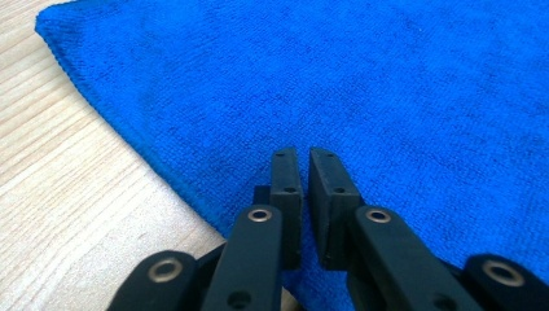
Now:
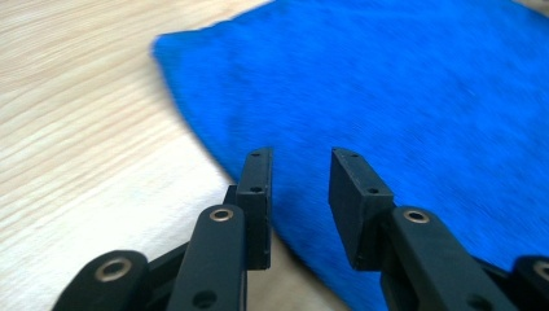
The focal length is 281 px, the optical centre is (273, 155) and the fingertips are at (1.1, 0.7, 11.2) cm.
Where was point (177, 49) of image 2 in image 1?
[72, 22]
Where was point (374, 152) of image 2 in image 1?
[313, 110]
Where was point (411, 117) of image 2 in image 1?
[353, 65]
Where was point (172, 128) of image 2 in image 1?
[78, 116]
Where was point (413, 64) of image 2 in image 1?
[355, 5]
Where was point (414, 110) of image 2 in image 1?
[357, 57]
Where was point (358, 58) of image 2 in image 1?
[291, 7]
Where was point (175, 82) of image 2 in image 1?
[76, 61]
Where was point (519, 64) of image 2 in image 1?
out of view
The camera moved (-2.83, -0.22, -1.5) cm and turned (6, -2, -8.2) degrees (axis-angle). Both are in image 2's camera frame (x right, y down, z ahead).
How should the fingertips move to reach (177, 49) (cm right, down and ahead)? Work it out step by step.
In image 1: (72, 22)
Lens distortion: small
Without the rotation = (72, 22) rotated by (-6, 2, 8.2) degrees = (113, 35)
Disparity in x = 113 - 177 = -64 px
Pixels from centre = 113 - 273 = -160 px
Depth = (focal length × move right - pixels from centre × move ahead) / disparity = (281 × (-2.83) - (-160) × (-1.5)) / (-64) = (-795.23 - 240) / (-64) = -1035.23 / (-64) = 16.2 cm
Right of the camera = (x - centre x) × depth / focal length = (177 - 273) × 16.2 / 281 = -5.5 cm
Down from the camera = (y - centre y) × depth / focal length = (49 - 155) × 16.2 / 281 = -6.1 cm
Offset = (right, down, depth) - fingertips = (-5.5, -6.1, 16.2) - (1.1, 0.7, 11.2) = (-6.6, -6.8, 5.0) cm
Would closing now pinch that exact spot? no
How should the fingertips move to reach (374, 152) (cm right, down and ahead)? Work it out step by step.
In image 1: (313, 110)
Lens distortion: small
Without the rotation = (313, 110) rotated by (-6, 2, 8.2) degrees = (326, 146)
Disparity in x = 326 - 374 = -48 px
Pixels from centre = 326 - 273 = 53 px
Depth = (focal length × move right - pixels from centre × move ahead) / disparity = (281 × (-2.83) - 53 × (-1.5)) / (-48) = (-795.23 - (-79.5)) / (-48) = -715.73 / (-48) = 14.9 cm
Right of the camera = (x - centre x) × depth / focal length = (374 - 273) × 14.9 / 281 = 5.4 cm
Down from the camera = (y - centre y) × depth / focal length = (152 - 155) × 14.9 / 281 = -0.2 cm
Offset = (right, down, depth) - fingertips = (5.4, -0.2, 14.9) - (1.1, 0.7, 11.2) = (4.3, -0.9, 3.7) cm
Would closing now pinch that exact spot? no
